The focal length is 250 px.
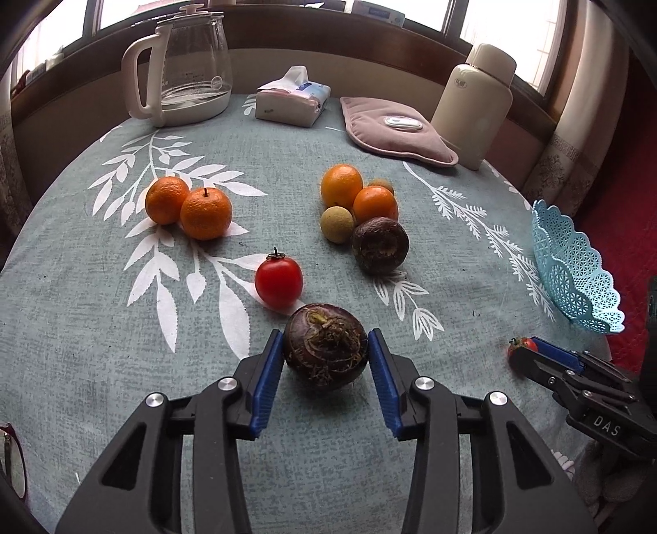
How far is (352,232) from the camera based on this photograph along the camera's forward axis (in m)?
0.187

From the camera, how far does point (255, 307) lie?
5.85 inches

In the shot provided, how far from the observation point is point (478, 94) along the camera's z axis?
27.9cm

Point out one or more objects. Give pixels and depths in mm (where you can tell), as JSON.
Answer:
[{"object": "dark round fruit", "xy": [325, 344], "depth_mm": 107}, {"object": "counter", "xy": [103, 329]}]

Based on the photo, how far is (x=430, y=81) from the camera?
0.471 m

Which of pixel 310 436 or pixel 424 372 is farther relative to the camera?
pixel 424 372

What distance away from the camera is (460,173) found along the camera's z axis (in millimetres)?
332

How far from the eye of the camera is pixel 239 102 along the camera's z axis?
372mm

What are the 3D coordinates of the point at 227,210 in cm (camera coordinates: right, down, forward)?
(-6.9, -4.3, 16.5)

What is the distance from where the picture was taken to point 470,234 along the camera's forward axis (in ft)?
0.790

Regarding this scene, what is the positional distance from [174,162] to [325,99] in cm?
26.4

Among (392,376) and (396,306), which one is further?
(396,306)

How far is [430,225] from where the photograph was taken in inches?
9.14

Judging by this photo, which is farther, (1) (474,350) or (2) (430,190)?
(2) (430,190)

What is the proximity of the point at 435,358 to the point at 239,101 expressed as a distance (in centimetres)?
49.5

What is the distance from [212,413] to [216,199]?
0.141 metres

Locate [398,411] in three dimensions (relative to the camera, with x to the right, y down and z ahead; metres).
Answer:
(0.023, 0.044, 0.068)

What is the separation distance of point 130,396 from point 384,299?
171 mm
